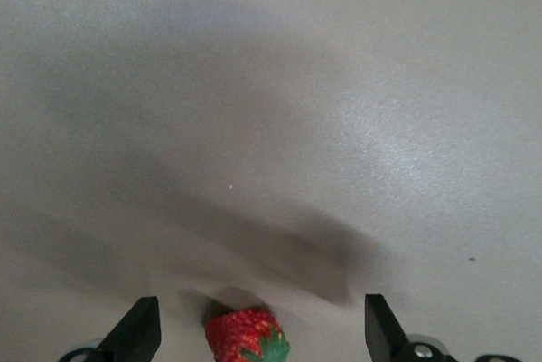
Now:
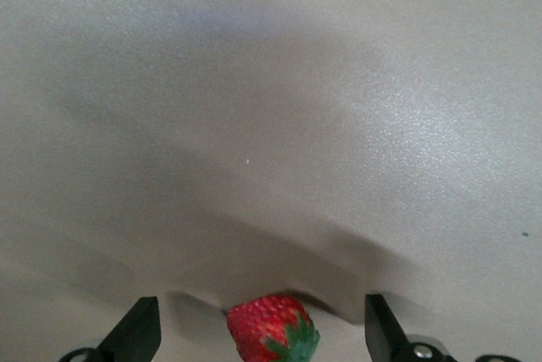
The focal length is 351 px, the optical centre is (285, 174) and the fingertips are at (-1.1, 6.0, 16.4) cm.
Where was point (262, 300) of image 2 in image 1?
[239, 314]
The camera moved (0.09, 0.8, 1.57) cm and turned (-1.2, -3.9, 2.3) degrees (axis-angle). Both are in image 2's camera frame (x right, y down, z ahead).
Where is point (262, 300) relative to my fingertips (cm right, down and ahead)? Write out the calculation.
Same point in image 1: (239, 314)
Lens distortion: small
With the camera's turn undone = (239, 314) rotated by (1.2, 3.9, -2.3) degrees = (269, 306)
Shift in x = 269 − 262 = 7 px, too small to triangulate
Estimated depth ≈ 14.0 cm
Right of the camera = (x − centre x) × depth / focal length = (262 − 285) × 14.0 / 351 = -0.9 cm
Down from the camera = (y − centre y) × depth / focal length = (300 − 174) × 14.0 / 351 = 5.0 cm
Offset = (right, down, depth) − fingertips = (-0.9, 5.0, 14.0) − (-1.1, 6.0, 16.4) = (0.2, -1.0, -2.4) cm
Between the fingers? maybe
